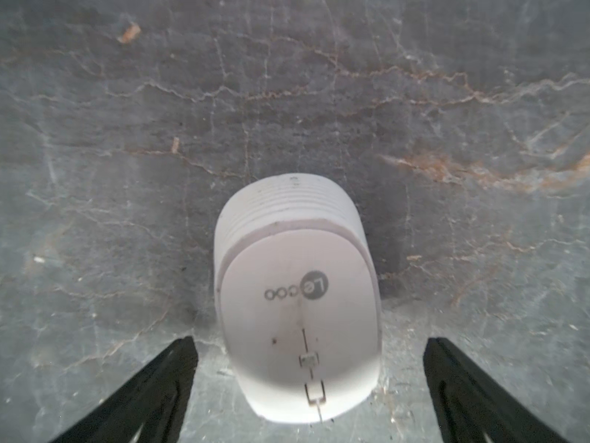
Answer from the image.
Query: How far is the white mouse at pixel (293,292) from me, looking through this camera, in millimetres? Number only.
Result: 80
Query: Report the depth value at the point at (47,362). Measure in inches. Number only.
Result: 4
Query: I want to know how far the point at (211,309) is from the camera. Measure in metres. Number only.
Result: 0.11
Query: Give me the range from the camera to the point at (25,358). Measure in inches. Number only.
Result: 4
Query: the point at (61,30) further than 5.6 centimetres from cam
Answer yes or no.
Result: yes
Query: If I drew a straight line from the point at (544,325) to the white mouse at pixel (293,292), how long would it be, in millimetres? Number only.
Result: 137
